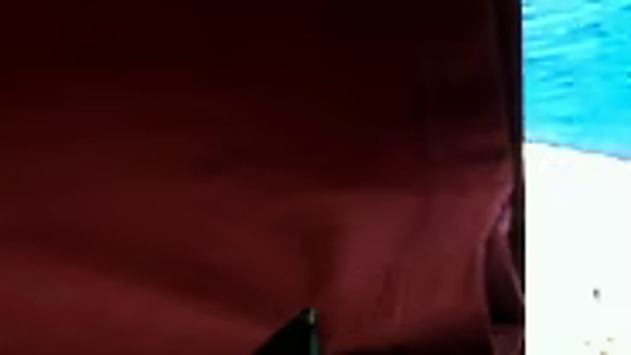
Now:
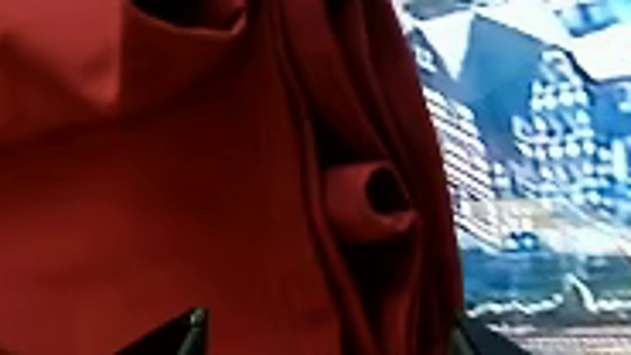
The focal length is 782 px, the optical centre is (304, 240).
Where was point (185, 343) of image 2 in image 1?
on the gripper
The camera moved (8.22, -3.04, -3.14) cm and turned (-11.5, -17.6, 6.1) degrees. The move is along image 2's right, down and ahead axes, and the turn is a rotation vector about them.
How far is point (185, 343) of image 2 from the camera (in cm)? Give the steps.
In image 1: it moves with the camera, so can't triangulate
Depth by eye ≈ 14.5 cm
